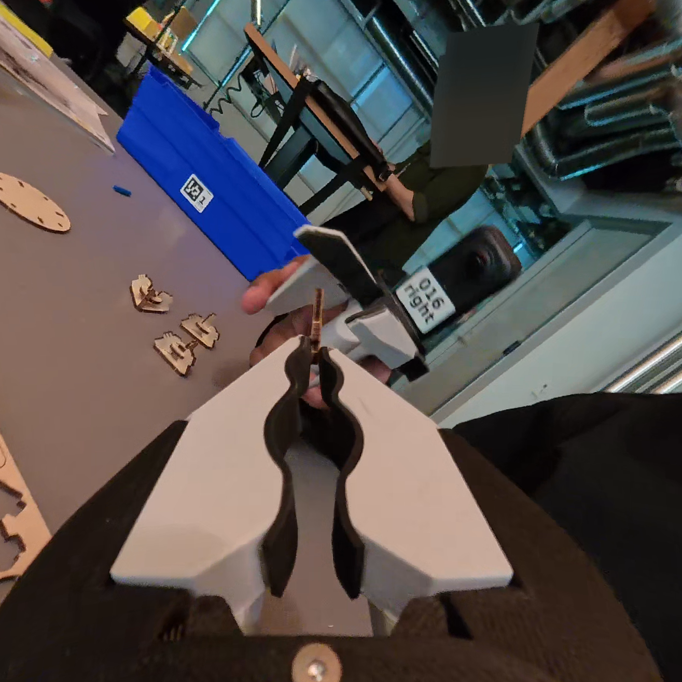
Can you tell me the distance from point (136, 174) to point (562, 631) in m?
0.621

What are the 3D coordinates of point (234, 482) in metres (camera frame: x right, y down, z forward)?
(-0.021, 0.028, 0.077)

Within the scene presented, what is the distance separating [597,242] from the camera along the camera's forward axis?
3781mm

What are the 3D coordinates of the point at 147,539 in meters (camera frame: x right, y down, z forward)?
(-0.033, 0.034, 0.065)

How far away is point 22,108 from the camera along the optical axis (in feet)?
1.357

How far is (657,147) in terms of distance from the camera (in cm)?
308.7

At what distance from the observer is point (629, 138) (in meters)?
3.282

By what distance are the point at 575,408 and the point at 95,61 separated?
2.902 m

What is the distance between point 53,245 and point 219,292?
0.628ft

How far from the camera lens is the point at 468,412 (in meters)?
3.309

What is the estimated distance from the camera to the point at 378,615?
239mm

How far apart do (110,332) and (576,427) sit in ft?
1.264

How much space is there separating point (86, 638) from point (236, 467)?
36 millimetres

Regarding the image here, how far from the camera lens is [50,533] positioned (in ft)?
0.461

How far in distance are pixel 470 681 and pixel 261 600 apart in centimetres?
17.4

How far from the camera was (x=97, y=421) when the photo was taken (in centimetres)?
19.7

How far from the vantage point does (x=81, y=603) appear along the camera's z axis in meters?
0.055

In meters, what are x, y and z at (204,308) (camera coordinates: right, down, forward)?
(-0.133, -0.025, 0.401)
